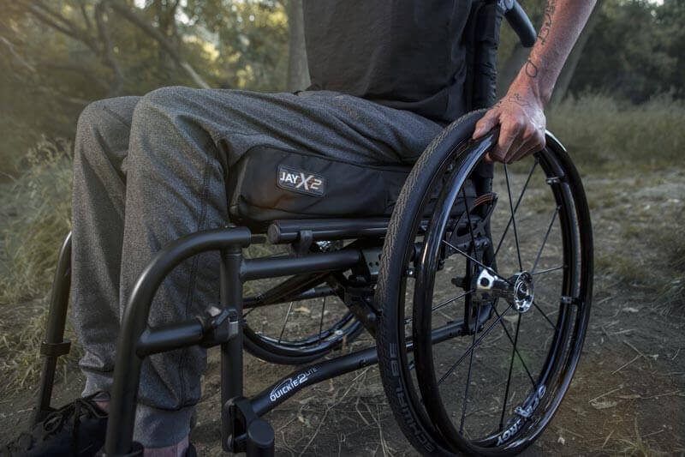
[request] Report the depth value at the wheelchair cushion. Write numbers in words.
[reply] one hundred one centimetres
[request] Which would the camera see as farther away: the gray trousers or pixel <430, 33>?
[reply] pixel <430, 33>
[request] What's the camera's distance to pixel <94, 124>? Write numbers in words.
[reply] one hundred four centimetres
[request] I'd like the distance from the camera to pixel <393, 345>. Write numbers in words.
[reply] ninety-seven centimetres
[request] For this image, determine the depth of pixel <369, 139>. Write numbers in words.
[reply] one hundred ten centimetres
[request] Give the 3D distance separating the wheelchair cushion at <308, 188> and the gray trousers at <184, 195>. Write numbers in words.
[reply] nineteen centimetres
[request] From pixel <393, 345>, how far is pixel <94, 124>? Write numbers in words.
[reply] fifty-seven centimetres
